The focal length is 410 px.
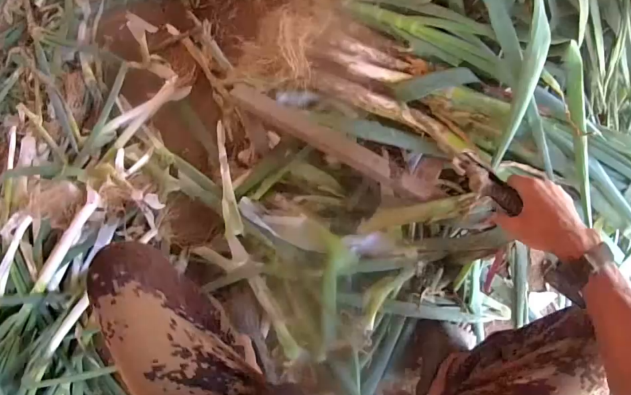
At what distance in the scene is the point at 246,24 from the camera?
3.657ft

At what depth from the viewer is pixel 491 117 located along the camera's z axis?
1.897 ft

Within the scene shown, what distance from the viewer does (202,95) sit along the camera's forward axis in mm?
1041

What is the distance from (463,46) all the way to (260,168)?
0.54 metres

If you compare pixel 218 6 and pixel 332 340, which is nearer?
pixel 332 340

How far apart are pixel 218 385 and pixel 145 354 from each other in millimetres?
95

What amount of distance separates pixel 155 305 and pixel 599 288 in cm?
47.8

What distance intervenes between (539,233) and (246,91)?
0.53 m

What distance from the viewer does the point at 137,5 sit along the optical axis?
3.715 ft

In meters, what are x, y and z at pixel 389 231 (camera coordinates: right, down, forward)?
(0.164, 0.077, 0.909)

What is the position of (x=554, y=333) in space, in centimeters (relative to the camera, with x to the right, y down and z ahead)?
(29.3, 17.2, 42.9)

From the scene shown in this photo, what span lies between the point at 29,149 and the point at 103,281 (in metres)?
0.71

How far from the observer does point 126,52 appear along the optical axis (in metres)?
1.08

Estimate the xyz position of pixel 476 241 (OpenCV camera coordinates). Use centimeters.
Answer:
(26.5, 7.5, 64.3)

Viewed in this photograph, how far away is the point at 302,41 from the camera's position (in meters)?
0.65

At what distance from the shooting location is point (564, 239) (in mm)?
396

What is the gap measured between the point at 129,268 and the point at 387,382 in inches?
24.08

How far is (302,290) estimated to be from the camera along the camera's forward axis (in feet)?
2.87

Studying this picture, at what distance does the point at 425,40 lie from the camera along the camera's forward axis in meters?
0.63
